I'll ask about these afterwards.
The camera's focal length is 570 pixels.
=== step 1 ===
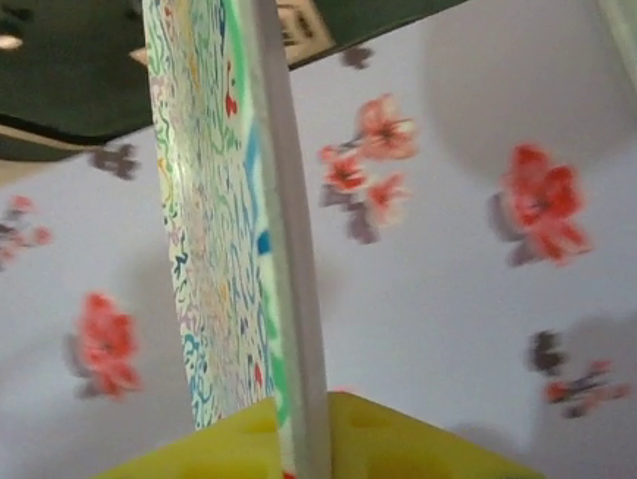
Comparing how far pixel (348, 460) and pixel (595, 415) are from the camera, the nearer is pixel (348, 460).
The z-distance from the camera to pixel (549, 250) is 21.5 inches.
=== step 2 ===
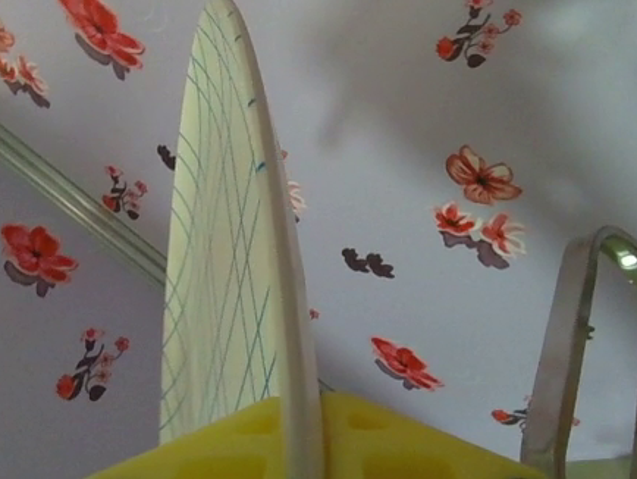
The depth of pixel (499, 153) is 19.5 inches.
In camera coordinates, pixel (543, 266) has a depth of 22.4 inches.
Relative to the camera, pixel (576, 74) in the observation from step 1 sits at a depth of 21.2 inches.
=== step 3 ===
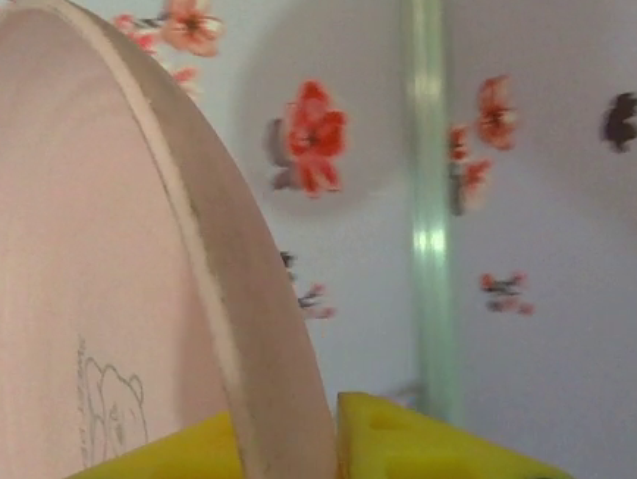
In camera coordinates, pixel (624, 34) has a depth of 15.6 inches.
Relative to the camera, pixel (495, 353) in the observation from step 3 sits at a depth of 22.5 inches.
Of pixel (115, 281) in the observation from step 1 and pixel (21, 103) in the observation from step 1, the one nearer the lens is pixel (115, 281) in the observation from step 1.
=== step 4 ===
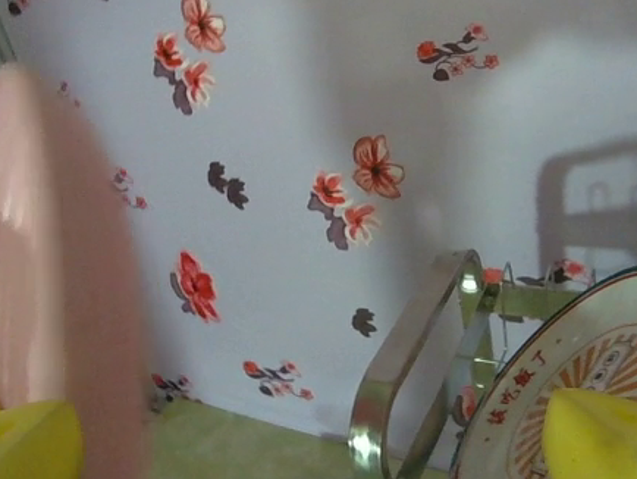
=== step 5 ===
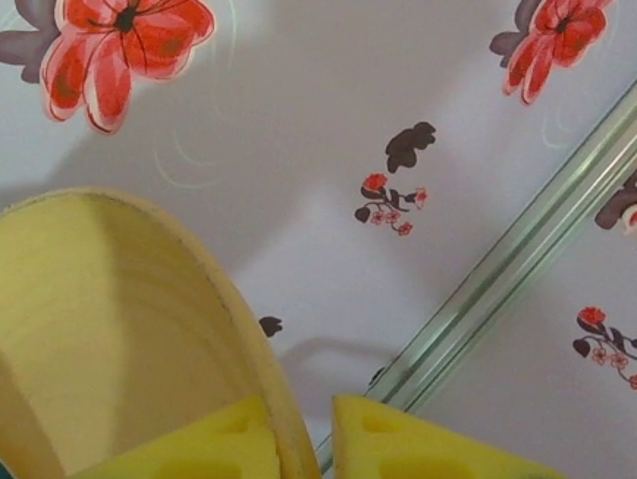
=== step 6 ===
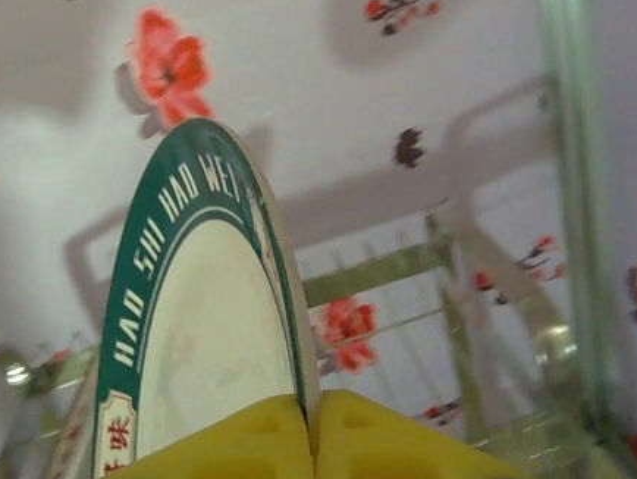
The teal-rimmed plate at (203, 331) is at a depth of 7.0 inches.
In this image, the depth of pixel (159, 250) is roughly 7.6 inches.
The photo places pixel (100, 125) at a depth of 20.4 inches.
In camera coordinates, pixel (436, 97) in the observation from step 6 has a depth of 22.1 inches.
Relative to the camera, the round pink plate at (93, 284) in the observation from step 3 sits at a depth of 6.4 inches.
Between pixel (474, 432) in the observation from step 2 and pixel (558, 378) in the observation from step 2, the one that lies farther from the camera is pixel (474, 432) in the observation from step 2.
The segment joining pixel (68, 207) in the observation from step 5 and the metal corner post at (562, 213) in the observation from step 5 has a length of 16.9 inches.
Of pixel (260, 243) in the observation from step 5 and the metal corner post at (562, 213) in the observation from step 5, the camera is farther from the metal corner post at (562, 213) in the observation from step 5.
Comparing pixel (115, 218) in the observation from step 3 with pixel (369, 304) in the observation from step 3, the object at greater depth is pixel (369, 304) in the observation from step 3.
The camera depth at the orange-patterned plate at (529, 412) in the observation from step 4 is 14.5 inches.
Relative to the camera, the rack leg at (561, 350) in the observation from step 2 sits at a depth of 11.8 inches.
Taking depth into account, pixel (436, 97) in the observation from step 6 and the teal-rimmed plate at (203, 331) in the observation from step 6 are 17.6 inches apart.
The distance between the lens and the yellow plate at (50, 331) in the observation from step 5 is 6.1 inches.
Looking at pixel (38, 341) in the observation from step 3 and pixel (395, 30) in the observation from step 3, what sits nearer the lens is pixel (38, 341) in the observation from step 3.
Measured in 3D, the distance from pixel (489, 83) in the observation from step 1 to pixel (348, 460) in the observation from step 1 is 21.3 inches.
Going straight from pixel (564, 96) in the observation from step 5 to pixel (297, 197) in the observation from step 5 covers 9.0 inches.
